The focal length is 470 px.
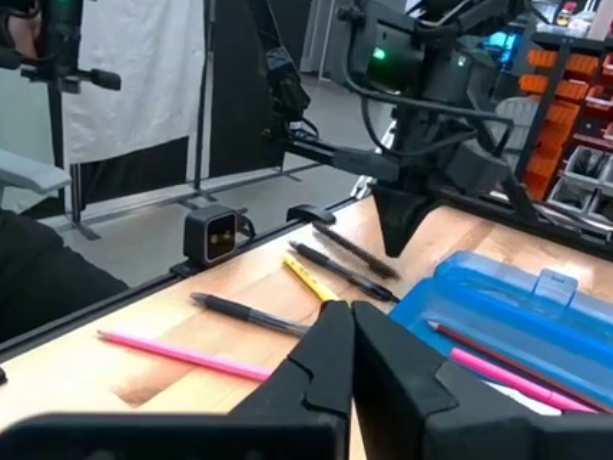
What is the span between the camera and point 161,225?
7.845 feet

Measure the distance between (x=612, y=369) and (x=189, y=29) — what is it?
254.2 centimetres

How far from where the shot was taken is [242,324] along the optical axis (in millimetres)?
383

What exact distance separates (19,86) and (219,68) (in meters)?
1.130

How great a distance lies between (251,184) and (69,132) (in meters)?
1.315

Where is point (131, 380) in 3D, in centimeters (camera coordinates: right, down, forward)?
(-11.8, 10.1, 31.0)

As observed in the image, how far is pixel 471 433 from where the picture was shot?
0.044 metres

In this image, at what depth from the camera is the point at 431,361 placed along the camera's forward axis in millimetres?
72

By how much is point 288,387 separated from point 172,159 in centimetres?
277.4

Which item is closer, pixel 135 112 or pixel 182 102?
pixel 135 112

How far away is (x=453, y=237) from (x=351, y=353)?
1.944ft

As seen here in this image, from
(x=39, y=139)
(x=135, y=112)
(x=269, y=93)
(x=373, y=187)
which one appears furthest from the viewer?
(x=135, y=112)

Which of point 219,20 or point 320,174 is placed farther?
point 320,174

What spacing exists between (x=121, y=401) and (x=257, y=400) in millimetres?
270

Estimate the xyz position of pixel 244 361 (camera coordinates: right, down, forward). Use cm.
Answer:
(-4.6, 9.8, 34.3)

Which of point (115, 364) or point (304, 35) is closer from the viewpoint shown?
point (115, 364)

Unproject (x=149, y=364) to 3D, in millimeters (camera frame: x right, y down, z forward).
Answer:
(-111, 95, 326)

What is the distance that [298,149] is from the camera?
89.8 cm

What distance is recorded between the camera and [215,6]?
8.384 feet

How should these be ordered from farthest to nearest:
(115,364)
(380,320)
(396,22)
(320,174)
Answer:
1. (320,174)
2. (396,22)
3. (115,364)
4. (380,320)

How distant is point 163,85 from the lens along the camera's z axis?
2443 millimetres

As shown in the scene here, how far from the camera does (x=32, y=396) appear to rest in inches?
11.24

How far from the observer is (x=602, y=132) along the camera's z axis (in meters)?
2.126
